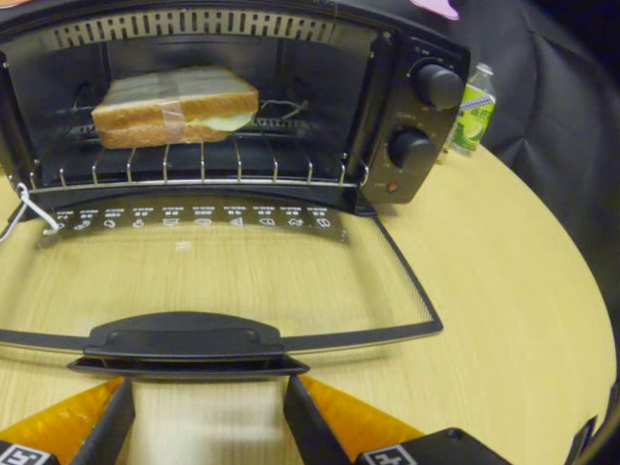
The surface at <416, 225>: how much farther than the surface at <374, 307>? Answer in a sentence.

From the viewpoint, the surface at <416, 225> is farther than the surface at <374, 307> by approximately 9.1 centimetres.

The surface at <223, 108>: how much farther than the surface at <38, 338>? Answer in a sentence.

From the viewpoint, the surface at <223, 108> is farther than the surface at <38, 338> by approximately 8.6 centimetres.

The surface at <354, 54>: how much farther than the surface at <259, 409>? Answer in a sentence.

From the viewpoint, the surface at <354, 54> is farther than the surface at <259, 409> by approximately 6.1 centimetres.

